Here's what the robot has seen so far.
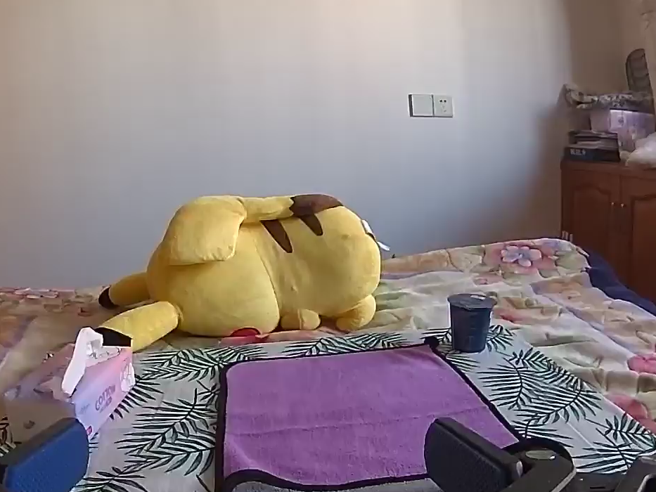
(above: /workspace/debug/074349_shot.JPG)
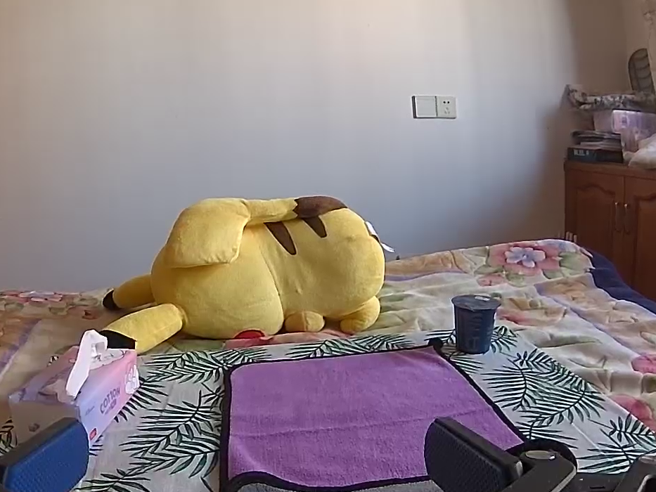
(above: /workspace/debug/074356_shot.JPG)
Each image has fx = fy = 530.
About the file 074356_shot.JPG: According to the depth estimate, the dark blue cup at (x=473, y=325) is 64.4cm from the camera.
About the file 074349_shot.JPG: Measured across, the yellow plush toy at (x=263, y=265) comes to 21.2cm.
